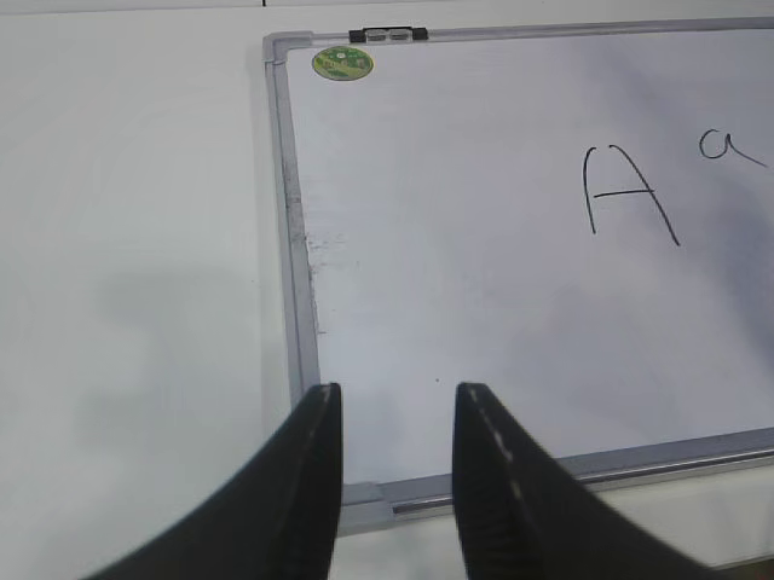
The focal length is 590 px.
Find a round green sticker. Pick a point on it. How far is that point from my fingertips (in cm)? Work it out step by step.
Where the fingertips would meet: at (400, 445), depth ≈ 12.0 cm
Round green sticker: at (340, 63), depth ≈ 54.2 cm
Forward = object depth - fingertip depth = 54.2 - 12.0 = 42.2 cm
Right of the fingertips ≈ -4.5 cm
Down from the fingertips ≈ -22.3 cm
Total distance = sqrt(forward^2 + right^2 + down^2) = sqrt(42.2^2 + (-4.5)^2 + (-22.3)^2) = 47.9 cm
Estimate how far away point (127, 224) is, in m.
0.42
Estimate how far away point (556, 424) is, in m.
0.33
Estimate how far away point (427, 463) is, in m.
0.31
